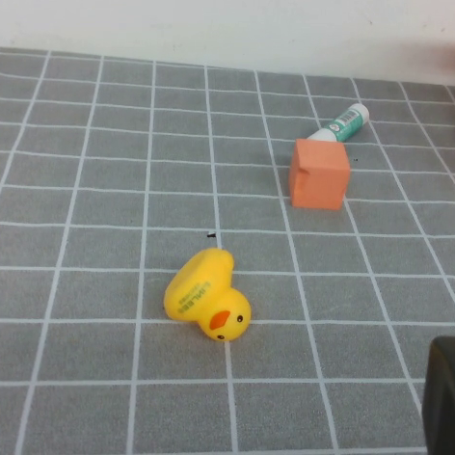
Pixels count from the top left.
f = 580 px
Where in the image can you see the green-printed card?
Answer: No green-printed card in view.
Point to a yellow rubber duck, then give the depth in mm.
Answer: column 206, row 294, 317 millimeters
